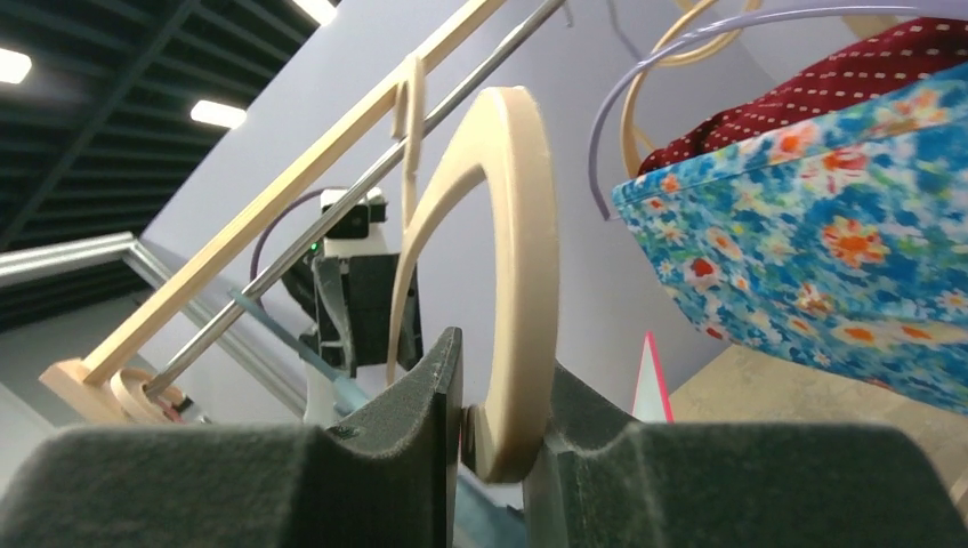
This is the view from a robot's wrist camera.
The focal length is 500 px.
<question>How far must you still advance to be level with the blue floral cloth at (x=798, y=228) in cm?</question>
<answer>15.9 centimetres.</answer>
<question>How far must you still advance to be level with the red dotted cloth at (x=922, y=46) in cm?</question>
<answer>19.0 centimetres.</answer>
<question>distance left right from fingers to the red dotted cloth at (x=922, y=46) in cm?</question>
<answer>Right: 24.0 centimetres.</answer>
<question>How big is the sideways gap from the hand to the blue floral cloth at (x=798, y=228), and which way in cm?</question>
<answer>Right: 21.2 centimetres.</answer>
